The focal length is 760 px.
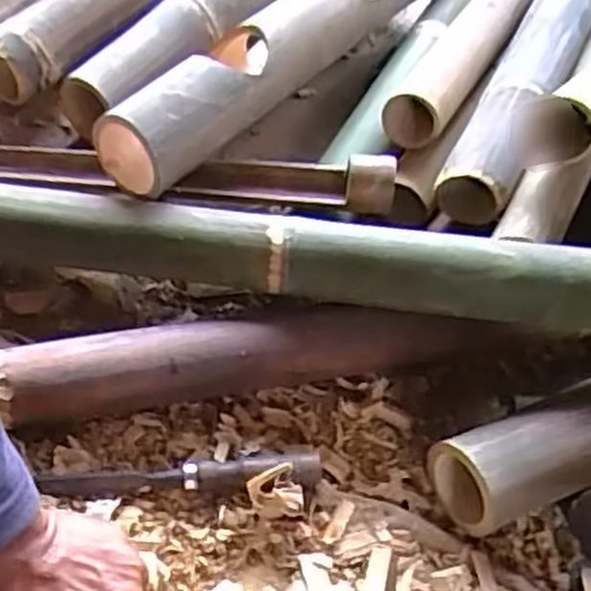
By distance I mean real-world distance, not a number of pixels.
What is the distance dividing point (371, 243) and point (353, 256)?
0.76 inches

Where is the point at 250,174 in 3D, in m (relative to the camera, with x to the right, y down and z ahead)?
(-0.042, -0.105, 0.699)

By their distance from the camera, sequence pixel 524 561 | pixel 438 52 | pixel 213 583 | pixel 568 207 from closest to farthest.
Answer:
pixel 213 583, pixel 524 561, pixel 568 207, pixel 438 52

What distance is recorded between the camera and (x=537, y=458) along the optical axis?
57.9 centimetres

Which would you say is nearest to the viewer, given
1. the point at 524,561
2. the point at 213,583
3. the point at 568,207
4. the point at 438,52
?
the point at 213,583

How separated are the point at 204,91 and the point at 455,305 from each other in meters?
0.268

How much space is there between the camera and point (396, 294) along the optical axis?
2.024 feet

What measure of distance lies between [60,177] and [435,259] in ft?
1.105

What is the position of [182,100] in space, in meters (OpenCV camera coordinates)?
(-0.092, -0.154, 0.631)

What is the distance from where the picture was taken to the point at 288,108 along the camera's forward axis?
0.855 metres

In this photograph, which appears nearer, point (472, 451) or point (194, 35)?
point (472, 451)

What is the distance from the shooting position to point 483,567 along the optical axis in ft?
1.897

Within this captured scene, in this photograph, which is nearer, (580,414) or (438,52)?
(580,414)

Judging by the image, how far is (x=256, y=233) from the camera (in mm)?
609

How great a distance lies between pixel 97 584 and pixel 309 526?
230mm

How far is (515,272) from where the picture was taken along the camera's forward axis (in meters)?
0.598

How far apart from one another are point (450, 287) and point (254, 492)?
21.7 centimetres

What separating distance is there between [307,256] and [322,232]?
24 mm

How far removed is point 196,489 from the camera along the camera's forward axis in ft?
1.888

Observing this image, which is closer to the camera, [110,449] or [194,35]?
[110,449]

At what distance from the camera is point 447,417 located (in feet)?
2.231

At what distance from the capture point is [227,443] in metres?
0.608

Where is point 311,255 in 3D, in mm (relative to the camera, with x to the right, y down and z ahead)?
(11, -29, 606)
